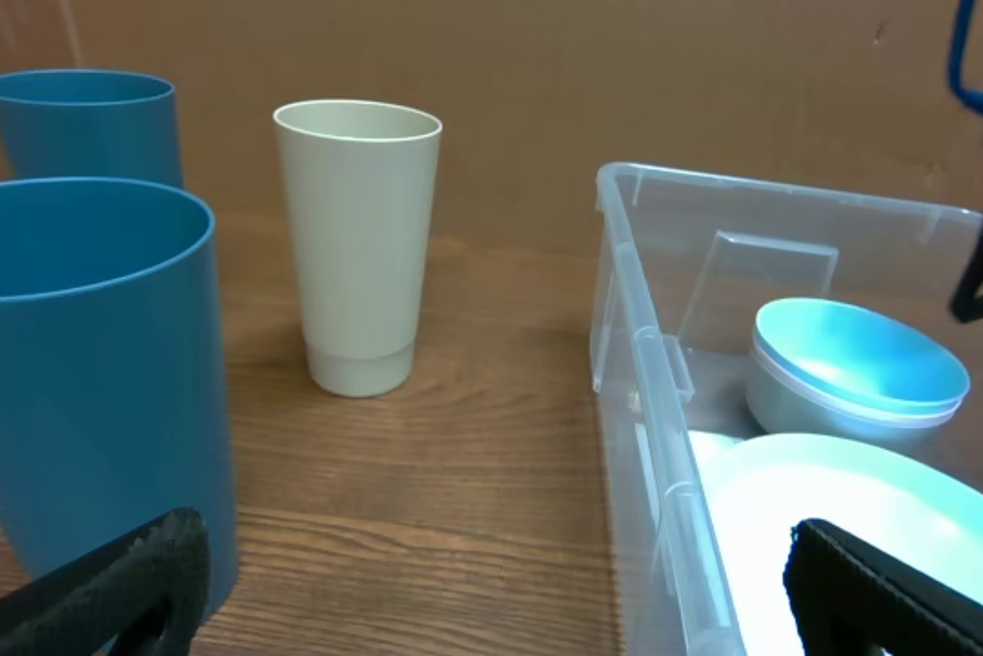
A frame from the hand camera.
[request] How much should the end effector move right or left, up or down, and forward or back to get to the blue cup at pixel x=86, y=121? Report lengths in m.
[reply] left: 0.206 m / up: 0.037 m / forward: 0.235 m
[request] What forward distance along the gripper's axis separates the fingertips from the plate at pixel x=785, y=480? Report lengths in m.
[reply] about 0.179 m
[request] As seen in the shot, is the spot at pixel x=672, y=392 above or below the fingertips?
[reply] above
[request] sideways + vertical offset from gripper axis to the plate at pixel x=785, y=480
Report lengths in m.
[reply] right: 0.153 m / down: 0.141 m
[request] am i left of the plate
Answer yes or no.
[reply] yes
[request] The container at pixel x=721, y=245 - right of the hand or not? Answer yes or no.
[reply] yes
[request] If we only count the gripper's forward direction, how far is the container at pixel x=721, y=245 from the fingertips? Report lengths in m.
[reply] about 0.339 m
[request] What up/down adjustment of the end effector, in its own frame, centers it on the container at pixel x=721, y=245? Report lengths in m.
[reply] down: 0.061 m
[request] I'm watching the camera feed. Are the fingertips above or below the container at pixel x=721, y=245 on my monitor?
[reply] below
